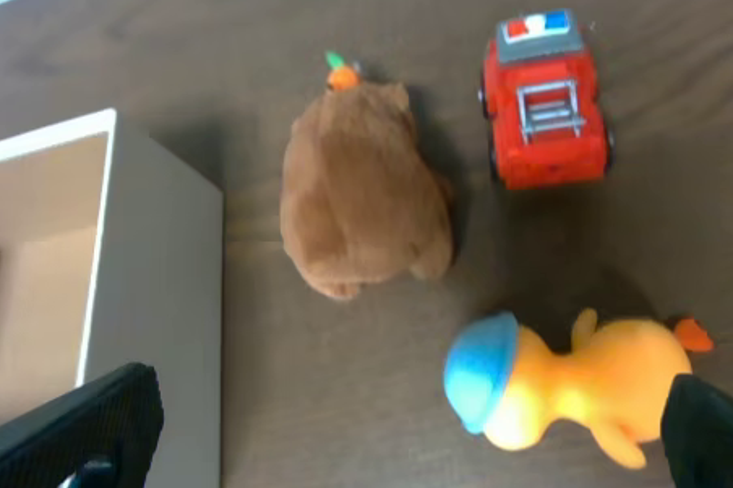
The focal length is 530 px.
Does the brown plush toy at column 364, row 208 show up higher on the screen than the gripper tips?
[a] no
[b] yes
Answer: b
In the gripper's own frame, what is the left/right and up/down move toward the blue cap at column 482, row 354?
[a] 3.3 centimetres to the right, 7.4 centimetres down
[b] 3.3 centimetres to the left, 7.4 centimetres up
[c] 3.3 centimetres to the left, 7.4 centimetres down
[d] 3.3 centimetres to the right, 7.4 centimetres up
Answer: a
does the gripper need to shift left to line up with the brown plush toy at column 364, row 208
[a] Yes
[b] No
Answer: a
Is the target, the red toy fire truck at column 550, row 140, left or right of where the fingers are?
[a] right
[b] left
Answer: a
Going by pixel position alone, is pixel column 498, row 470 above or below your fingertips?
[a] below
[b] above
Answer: a
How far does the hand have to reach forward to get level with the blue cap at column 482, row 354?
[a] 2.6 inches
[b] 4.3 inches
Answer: b
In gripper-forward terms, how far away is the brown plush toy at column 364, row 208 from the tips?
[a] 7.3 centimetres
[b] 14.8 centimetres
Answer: b
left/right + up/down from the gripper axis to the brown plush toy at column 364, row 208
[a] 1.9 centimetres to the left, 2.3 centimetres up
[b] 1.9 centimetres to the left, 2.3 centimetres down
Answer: b
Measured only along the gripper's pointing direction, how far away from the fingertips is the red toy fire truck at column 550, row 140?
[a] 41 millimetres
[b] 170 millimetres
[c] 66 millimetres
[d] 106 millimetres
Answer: b
